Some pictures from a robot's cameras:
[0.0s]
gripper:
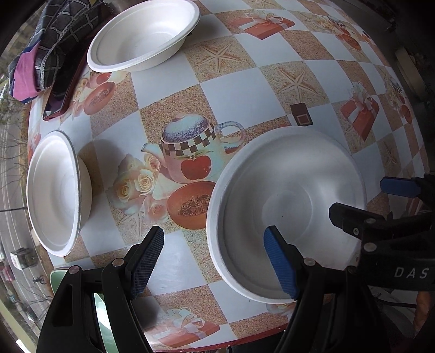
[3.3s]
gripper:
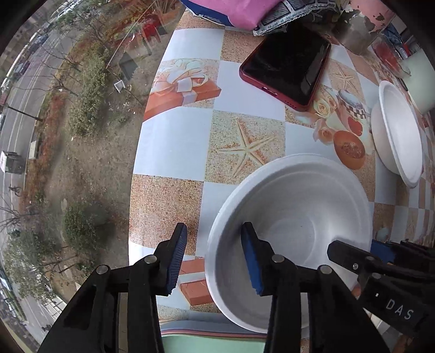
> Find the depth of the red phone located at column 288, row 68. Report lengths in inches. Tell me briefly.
Looks like 5.3 in.
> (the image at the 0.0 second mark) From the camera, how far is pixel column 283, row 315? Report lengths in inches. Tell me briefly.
Roughly 5.9 in.
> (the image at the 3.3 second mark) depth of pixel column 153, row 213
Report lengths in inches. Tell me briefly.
Somewhere near 5.5 in.
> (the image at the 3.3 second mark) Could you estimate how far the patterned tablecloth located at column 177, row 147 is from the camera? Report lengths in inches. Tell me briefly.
Somewhere near 5.6 in.
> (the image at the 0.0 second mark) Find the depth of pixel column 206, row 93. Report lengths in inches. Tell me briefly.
Roughly 6.0 in from the viewpoint.
